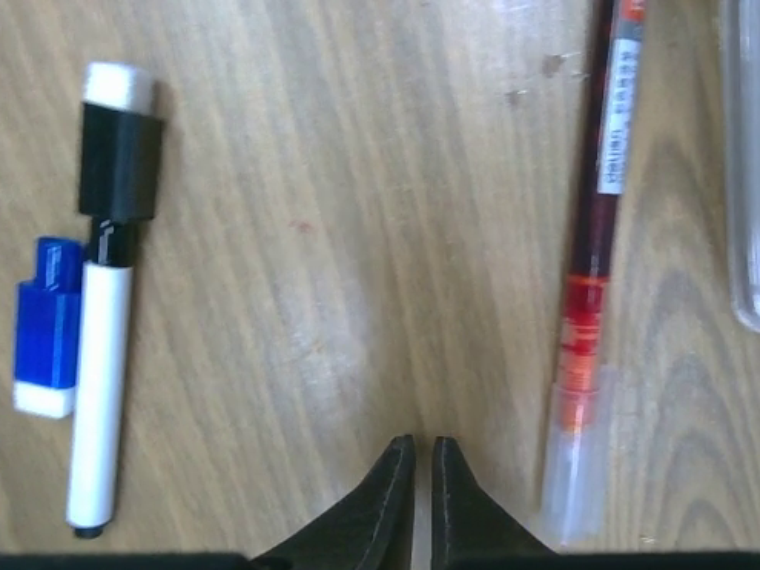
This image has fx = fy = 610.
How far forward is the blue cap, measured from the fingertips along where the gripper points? 16 millimetres
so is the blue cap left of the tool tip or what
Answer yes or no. Yes
